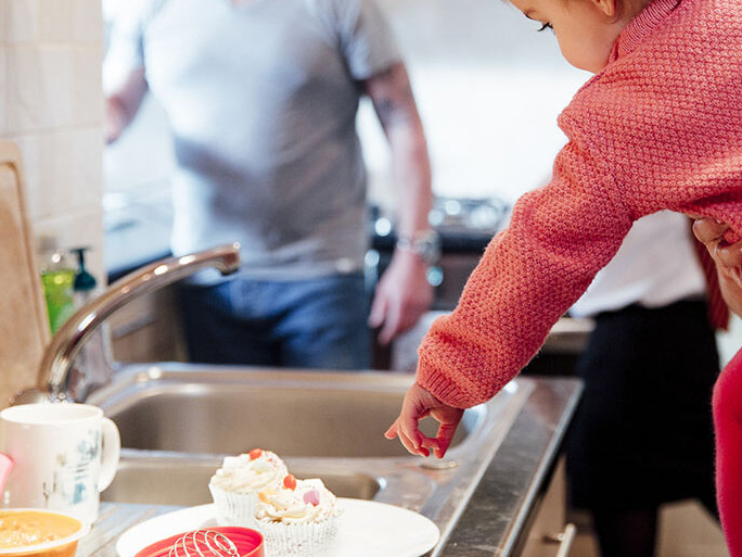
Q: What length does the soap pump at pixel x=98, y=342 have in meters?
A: It's 0.15 metres long.
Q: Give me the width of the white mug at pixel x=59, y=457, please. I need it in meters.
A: I'd say 0.10 metres.
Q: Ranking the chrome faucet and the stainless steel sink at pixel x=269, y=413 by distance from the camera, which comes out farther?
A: It's the stainless steel sink.
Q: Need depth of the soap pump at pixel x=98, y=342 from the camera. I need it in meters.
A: 1.89 metres from the camera.
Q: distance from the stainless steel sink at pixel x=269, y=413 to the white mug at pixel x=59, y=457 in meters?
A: Somewhere around 0.52 metres.
